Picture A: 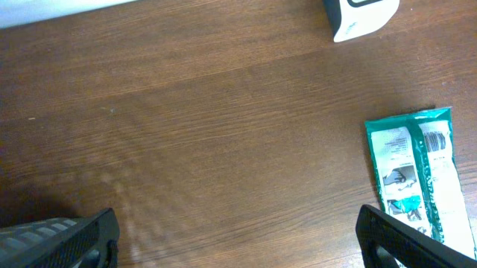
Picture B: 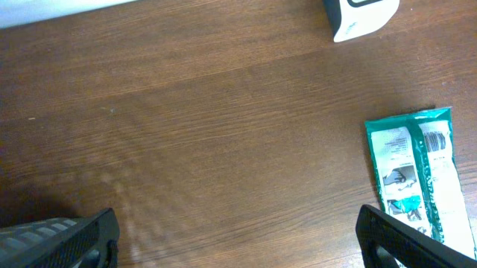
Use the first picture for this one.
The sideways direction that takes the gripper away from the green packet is left.
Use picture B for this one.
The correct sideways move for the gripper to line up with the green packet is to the right.
